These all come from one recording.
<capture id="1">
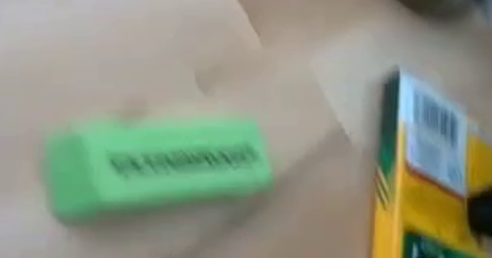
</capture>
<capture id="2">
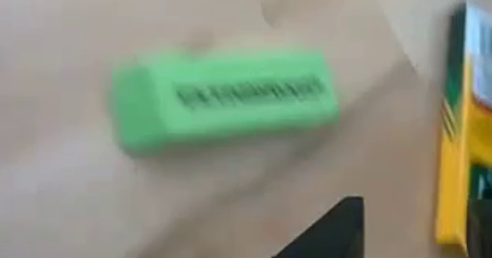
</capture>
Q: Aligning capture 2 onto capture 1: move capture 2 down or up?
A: down
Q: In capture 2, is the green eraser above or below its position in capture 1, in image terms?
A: above
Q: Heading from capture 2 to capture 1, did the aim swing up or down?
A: up
